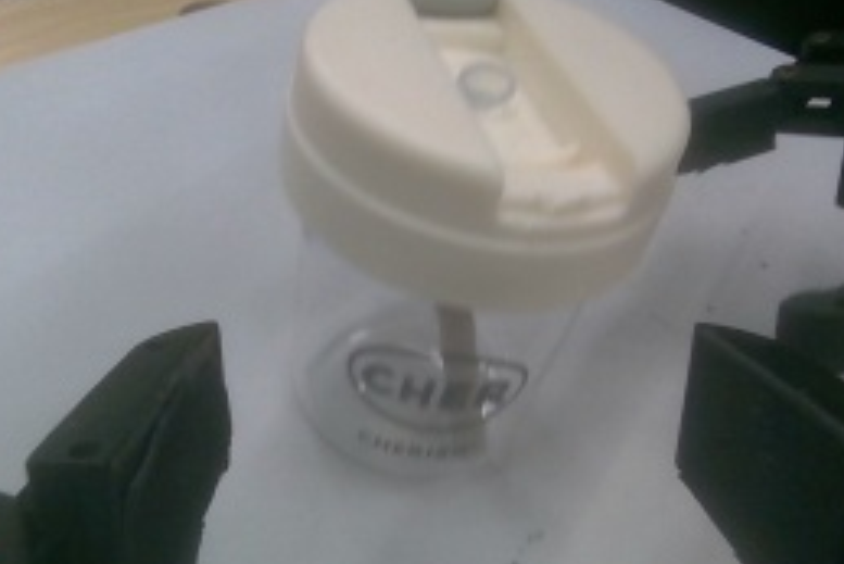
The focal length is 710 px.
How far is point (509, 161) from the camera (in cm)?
12.6
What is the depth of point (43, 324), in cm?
22.3
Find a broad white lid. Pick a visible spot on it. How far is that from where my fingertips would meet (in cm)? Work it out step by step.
Where the fingertips would meet: pixel (445, 373), depth ~ 11.4 cm
Broad white lid: pixel (487, 138), depth ~ 12.7 cm
Ahead = object depth - fingertip depth = 12.7 - 11.4 = 1.3 cm
Right of the fingertips ~ 0.9 cm
Down from the fingertips ~ -4.1 cm
Distance = sqrt(ahead**2 + right**2 + down**2) = sqrt(1.3**2 + 0.9**2 + (-4.1)**2) = 4.4 cm
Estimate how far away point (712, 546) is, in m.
0.209
